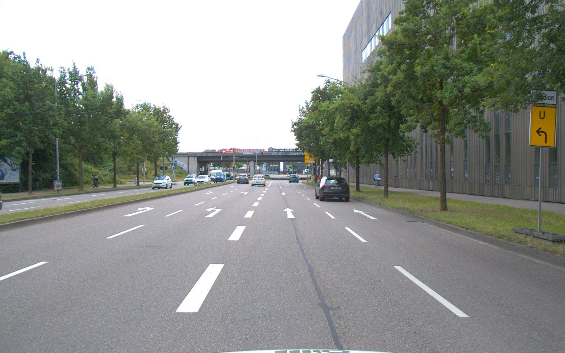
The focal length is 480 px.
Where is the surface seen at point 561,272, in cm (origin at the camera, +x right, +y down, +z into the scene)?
(448, 154, 776)

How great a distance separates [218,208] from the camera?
20.9 metres

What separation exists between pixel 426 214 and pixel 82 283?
1267 centimetres

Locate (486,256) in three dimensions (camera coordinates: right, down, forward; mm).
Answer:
(3878, 1540, 9253)

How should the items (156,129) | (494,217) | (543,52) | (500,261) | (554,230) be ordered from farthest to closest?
1. (156,129)
2. (494,217)
3. (554,230)
4. (543,52)
5. (500,261)

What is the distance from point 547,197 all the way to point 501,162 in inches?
196

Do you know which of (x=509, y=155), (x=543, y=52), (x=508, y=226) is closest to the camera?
(x=543, y=52)

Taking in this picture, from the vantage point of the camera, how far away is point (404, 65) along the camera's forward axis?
20.1 metres

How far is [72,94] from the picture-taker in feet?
147

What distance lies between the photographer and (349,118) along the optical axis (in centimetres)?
2968

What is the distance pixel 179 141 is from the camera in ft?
255

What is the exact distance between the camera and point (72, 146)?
5549 cm

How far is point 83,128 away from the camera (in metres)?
47.4

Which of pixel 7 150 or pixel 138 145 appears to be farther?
pixel 138 145

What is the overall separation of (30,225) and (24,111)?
86.4 feet

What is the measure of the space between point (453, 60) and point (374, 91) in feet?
40.5

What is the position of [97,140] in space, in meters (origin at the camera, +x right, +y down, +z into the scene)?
(-20.11, -3.36, 50.38)

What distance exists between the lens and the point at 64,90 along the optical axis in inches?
1779

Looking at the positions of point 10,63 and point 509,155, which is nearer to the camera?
point 509,155

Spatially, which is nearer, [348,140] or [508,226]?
[508,226]

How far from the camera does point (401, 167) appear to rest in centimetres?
5023

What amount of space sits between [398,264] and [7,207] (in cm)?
1591

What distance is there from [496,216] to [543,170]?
31.3ft
